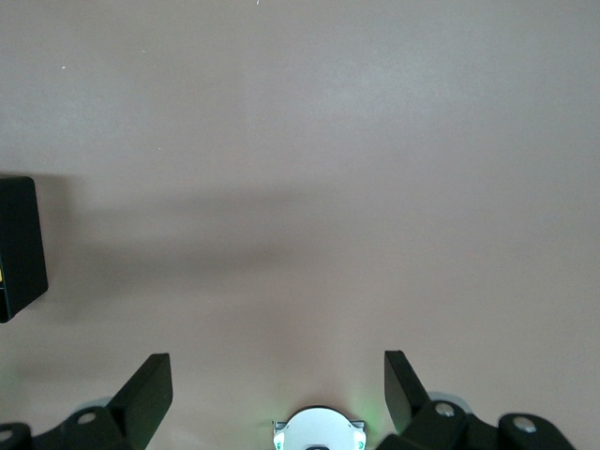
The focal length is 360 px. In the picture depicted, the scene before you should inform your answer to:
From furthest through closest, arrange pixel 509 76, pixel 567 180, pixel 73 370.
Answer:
1. pixel 73 370
2. pixel 567 180
3. pixel 509 76

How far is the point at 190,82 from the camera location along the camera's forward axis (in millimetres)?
587

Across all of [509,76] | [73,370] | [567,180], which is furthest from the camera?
[73,370]

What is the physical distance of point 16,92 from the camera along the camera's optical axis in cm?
60.3

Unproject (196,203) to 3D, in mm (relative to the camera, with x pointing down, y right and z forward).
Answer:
(-40, -187, 639)

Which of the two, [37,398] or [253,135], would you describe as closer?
[253,135]

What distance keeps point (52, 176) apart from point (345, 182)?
51.8cm

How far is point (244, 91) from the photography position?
0.587 meters

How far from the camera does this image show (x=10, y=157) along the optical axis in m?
0.632

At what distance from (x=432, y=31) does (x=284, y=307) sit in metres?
0.524

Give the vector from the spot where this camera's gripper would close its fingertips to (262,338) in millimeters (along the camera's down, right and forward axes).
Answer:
(158, -67, 538)

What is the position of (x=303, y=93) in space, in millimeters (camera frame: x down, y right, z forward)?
(-215, 1, 583)

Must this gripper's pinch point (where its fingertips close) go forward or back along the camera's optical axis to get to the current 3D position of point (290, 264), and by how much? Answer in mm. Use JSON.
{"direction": "forward", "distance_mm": 496}

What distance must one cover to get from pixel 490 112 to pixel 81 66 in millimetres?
669

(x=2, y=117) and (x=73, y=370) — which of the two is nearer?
(x=2, y=117)

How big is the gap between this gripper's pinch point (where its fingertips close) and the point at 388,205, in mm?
495

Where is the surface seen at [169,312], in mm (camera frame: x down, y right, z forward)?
(166, -257, 697)

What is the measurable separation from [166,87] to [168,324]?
1.430 ft

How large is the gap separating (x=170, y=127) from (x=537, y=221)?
2.120 feet

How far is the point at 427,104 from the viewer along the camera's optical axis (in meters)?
0.579

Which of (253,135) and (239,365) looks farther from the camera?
(239,365)

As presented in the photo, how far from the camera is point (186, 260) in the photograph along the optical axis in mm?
667

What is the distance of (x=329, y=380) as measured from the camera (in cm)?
71.9

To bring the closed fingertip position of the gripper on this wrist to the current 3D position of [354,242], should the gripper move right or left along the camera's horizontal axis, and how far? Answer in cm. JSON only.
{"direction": "right", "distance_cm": 10.4}

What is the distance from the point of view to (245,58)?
574 mm

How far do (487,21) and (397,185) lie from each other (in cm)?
27.8

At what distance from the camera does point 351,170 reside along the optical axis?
611mm
